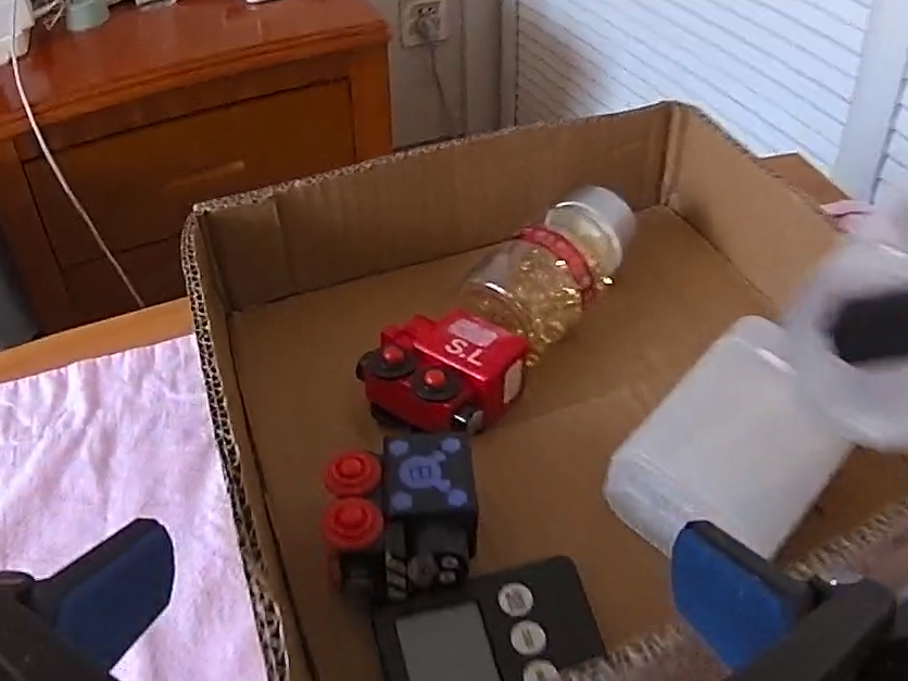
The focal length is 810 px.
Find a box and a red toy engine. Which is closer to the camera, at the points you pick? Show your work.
Box: pixel (297, 272), depth ≈ 37.3 cm
Red toy engine: pixel (453, 375), depth ≈ 29.8 cm
Compare the depths: 29.8 < 37.3
Closer to the camera: red toy engine
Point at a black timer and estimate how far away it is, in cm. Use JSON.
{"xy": [514, 630], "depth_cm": 24.1}
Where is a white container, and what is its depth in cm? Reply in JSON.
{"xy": [736, 453], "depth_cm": 24.8}
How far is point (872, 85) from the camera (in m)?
0.60
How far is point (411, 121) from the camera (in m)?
1.40
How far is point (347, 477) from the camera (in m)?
0.26
